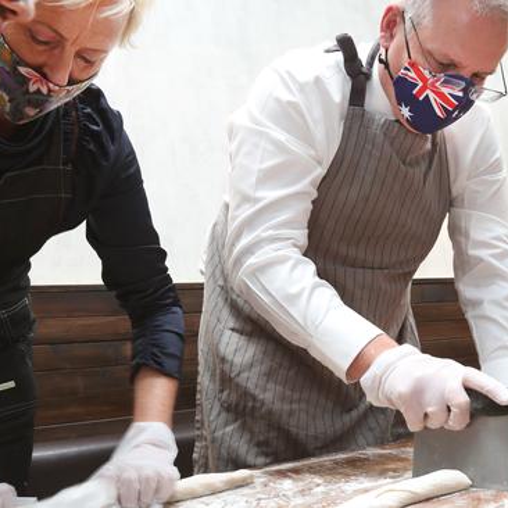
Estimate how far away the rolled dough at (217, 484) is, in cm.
110.4
